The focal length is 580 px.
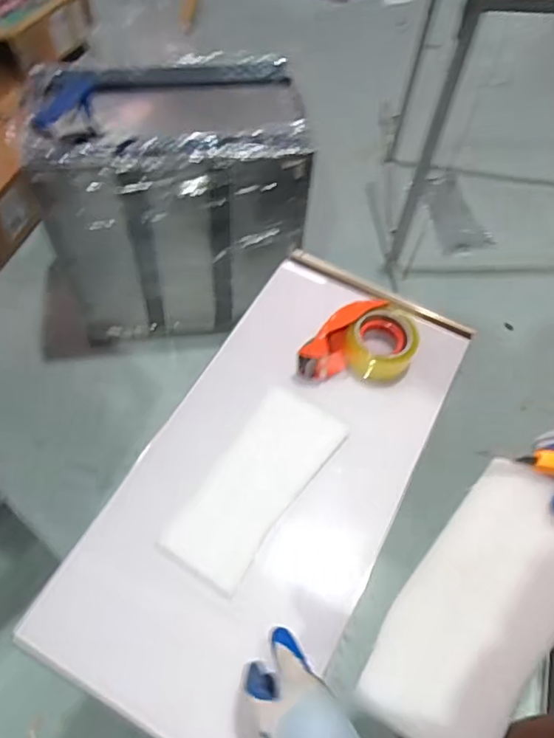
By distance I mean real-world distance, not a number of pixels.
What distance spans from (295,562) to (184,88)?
1020mm

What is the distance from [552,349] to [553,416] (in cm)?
22.4

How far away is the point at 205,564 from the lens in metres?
0.738

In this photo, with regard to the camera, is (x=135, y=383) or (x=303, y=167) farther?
(x=135, y=383)

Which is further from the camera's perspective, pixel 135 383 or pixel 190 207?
pixel 135 383

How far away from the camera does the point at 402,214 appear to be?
6.080 feet

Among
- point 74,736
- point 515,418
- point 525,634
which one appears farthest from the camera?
point 515,418

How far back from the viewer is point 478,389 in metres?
1.591

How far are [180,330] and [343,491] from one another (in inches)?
34.44

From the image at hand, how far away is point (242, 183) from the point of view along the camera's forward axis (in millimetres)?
1182

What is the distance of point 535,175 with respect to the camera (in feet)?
6.641

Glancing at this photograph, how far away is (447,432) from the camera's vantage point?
1.524 meters

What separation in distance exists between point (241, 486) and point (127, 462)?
66.8 cm

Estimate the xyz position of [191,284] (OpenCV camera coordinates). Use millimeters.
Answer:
(-208, -206, 1400)

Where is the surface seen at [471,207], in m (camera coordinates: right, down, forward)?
(0.652, -0.541, 1.927)

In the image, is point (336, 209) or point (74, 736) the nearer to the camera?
point (74, 736)

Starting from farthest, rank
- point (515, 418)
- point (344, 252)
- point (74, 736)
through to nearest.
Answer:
point (344, 252) > point (515, 418) > point (74, 736)

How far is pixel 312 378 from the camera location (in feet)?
2.855

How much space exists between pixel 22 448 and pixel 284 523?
807 millimetres

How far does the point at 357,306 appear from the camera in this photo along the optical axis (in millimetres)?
873

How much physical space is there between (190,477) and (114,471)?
2.092 ft

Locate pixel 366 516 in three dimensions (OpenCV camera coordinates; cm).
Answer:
(12.3, 20.3, 78.9)

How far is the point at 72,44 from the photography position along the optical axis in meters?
1.960
